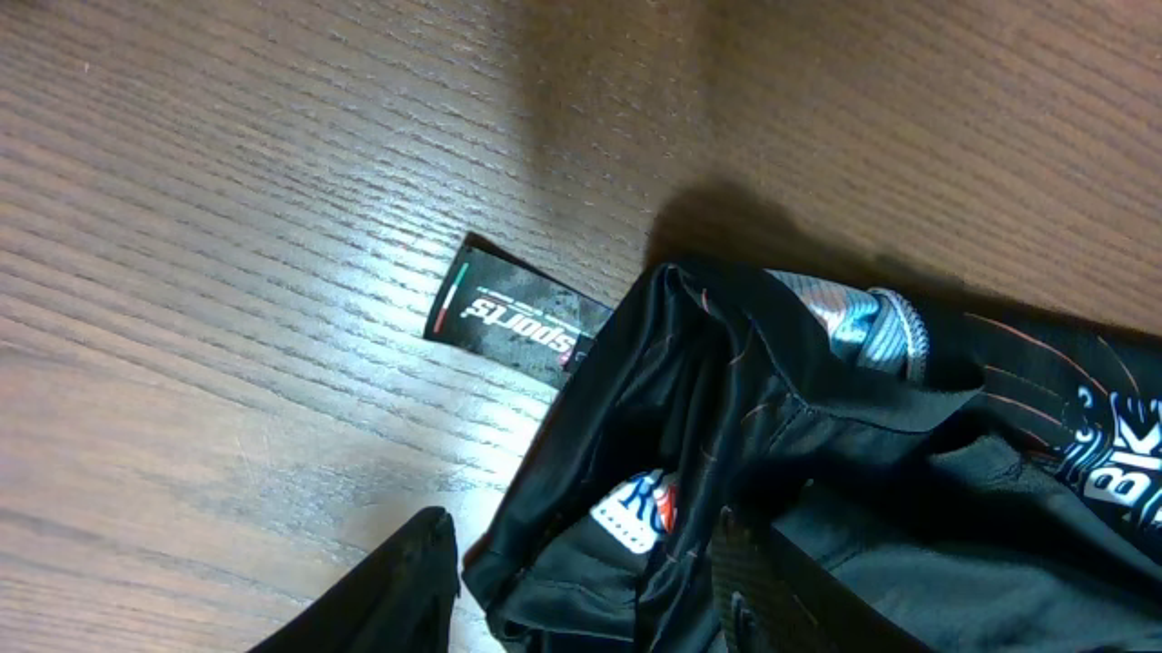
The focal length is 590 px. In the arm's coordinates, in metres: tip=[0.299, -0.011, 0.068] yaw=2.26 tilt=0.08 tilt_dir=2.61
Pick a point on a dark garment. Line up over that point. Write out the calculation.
Dark garment: pixel (954, 481)
Where the gripper would land: (562, 328)
Error right in the picture ≈ 0.123 m
Error up in the picture ≈ -0.050 m
Picture right, in the arm's axes = (cos(yaw), sin(yaw)) = (cos(2.26), sin(2.26)) = (-0.636, 0.772)
Picture up, in the arm's axes = (-sin(yaw), cos(yaw)) = (-0.772, -0.636)
Move = error right * picture right + error up * picture up = 0.123 * (-0.636, 0.772) + (-0.050) * (-0.772, -0.636) = (-0.040, 0.127) m
Target = tip + move = (0.299, -0.011) + (-0.040, 0.127) = (0.259, 0.116) m
Distance to move = sqrt((-0.040)^2 + 0.127^2) = 0.133 m
Lined up before moving (within 0.02 m)? 0.133 >= 0.02, so no
